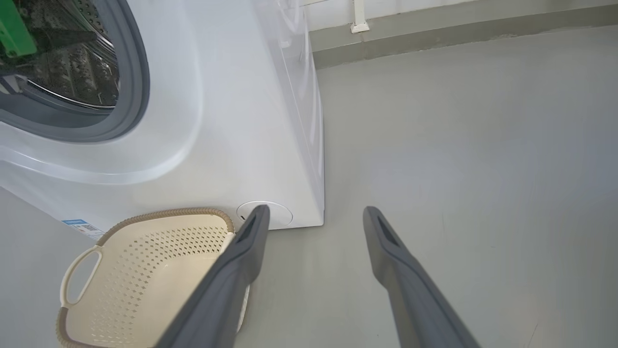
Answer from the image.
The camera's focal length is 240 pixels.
What's the range from the camera to point (x=157, y=262)?
[1] 10.0 cm [2] 51.0 cm [3] 17.3 cm [4] 29.7 cm
2
Point (x=473, y=141) vs point (x=283, y=201): is the first one nearer the camera?
[1] No [2] Yes
1
Work out how far point (x=207, y=176) is from the camera's viewpoint.
[1] 64.5 cm [2] 21.0 cm [3] 12.0 cm [4] 36.8 cm
4
If you measured straight from point (x=473, y=141) to point (x=81, y=184) with a ruler, what would you get?
[1] 80.3 cm [2] 57.3 cm
1
